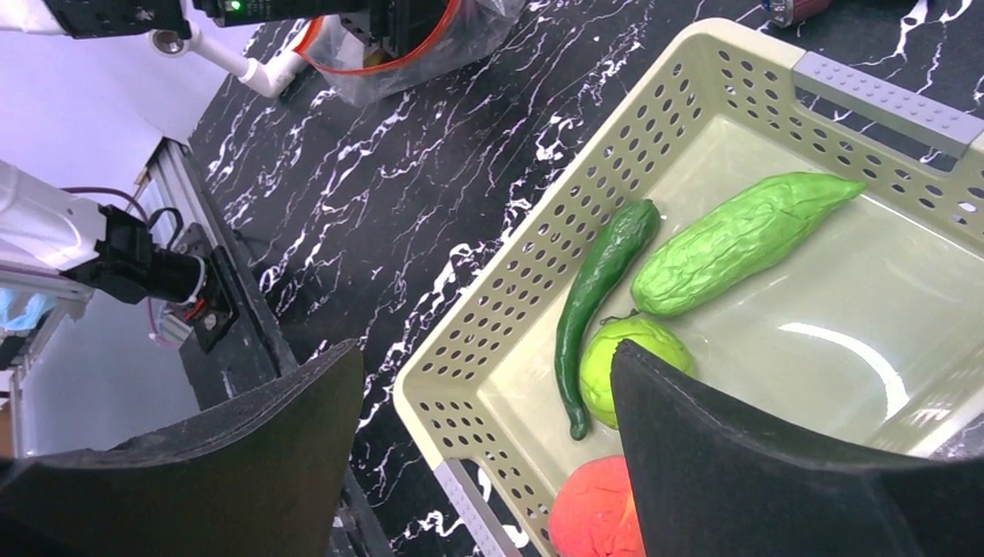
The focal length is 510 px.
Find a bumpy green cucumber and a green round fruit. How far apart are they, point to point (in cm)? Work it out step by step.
Bumpy green cucumber: at (746, 234), depth ≈ 27.2 cm
Green round fruit: at (627, 327), depth ≈ 28.0 cm
Gap across the image ≈ 8.1 cm
Depth gap = 28.0 - 27.2 = 0.8 cm
Distance = sqrt(gap across the image^2 + depth gap^2) = sqrt(8.1^2 + 0.8^2) = 8.1 cm
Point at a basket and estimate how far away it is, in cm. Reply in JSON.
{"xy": [834, 337], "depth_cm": 27.4}
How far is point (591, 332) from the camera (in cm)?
34.2
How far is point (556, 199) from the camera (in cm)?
30.0
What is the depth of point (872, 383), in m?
0.260
